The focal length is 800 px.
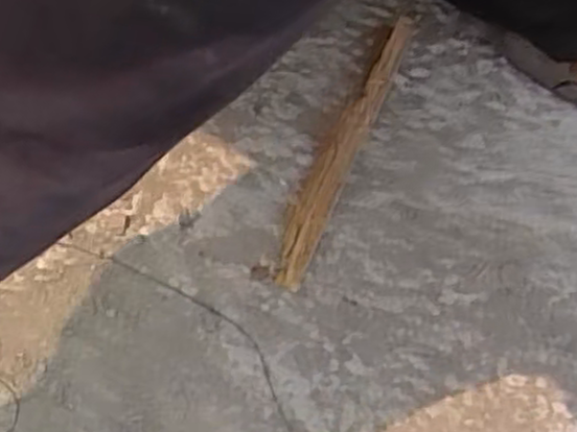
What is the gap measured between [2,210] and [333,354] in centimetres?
26.2

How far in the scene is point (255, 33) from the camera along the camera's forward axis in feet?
0.745

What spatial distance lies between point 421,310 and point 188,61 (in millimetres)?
290

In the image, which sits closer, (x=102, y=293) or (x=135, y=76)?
(x=135, y=76)

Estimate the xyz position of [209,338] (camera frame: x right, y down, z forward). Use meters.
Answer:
(-0.045, 0.069, 0.452)

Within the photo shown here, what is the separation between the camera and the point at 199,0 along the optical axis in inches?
8.44

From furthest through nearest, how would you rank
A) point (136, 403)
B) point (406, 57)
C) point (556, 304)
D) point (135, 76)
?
point (406, 57) > point (556, 304) > point (136, 403) > point (135, 76)

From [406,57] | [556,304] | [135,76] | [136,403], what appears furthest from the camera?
[406,57]

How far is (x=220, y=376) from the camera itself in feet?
1.446

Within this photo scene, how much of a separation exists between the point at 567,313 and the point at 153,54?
34.7 cm

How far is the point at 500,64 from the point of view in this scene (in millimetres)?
607

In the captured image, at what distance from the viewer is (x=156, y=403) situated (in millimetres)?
431

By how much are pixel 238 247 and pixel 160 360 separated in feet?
0.279

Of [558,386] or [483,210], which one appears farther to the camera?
[483,210]

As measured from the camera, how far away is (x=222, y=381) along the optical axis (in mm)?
439

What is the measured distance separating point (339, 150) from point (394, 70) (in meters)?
0.092

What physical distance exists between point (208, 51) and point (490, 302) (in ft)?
1.024

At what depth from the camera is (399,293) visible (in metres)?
0.483

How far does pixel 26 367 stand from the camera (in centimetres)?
43.6

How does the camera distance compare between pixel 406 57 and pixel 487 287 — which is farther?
pixel 406 57

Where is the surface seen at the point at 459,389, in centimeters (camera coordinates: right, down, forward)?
(9.5, 9.7, 45.1)

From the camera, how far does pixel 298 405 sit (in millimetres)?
437

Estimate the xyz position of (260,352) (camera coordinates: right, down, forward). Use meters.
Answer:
(-0.016, 0.077, 0.452)
